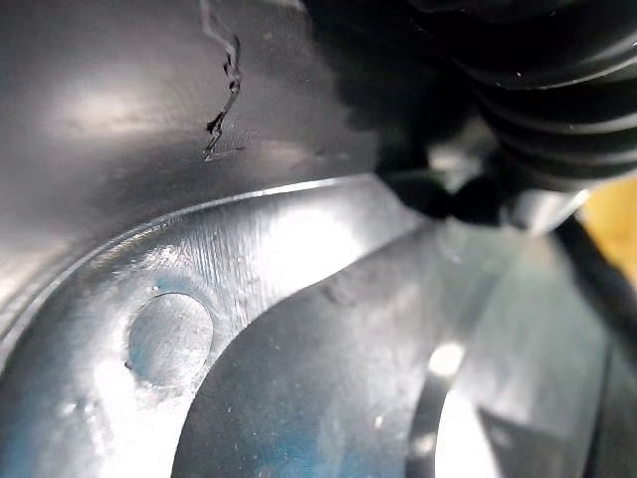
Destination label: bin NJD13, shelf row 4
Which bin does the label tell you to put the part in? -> Bin NJD13
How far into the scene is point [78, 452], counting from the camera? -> 55 millimetres
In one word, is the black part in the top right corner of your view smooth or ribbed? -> Ribbed
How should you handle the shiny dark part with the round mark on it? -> Gently, without scratching it
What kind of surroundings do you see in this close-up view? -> It is a close-up of glossy, dark, curved surfaces with bright reflections.
